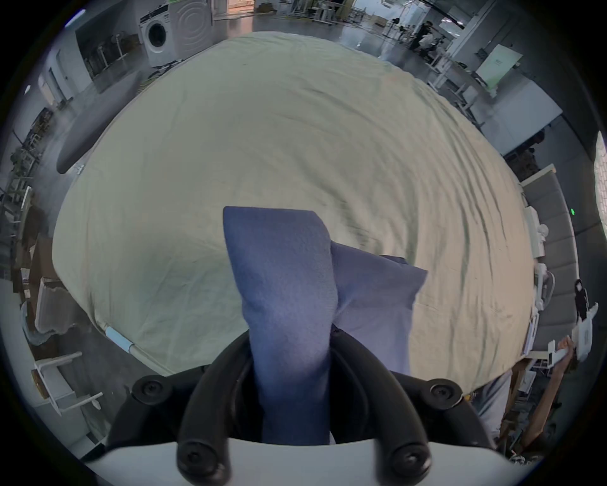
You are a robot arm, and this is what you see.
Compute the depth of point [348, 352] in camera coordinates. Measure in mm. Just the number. 70
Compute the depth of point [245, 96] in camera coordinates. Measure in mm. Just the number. 253
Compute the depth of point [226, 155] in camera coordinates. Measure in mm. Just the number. 209
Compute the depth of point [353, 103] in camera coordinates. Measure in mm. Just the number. 298
